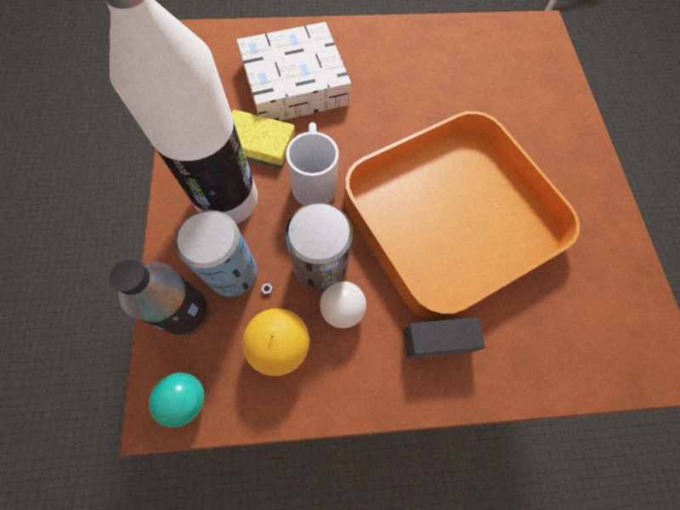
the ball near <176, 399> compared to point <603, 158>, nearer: The ball near <176, 399>
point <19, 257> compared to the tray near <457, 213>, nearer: The tray near <457, 213>
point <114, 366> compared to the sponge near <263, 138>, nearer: The sponge near <263, 138>
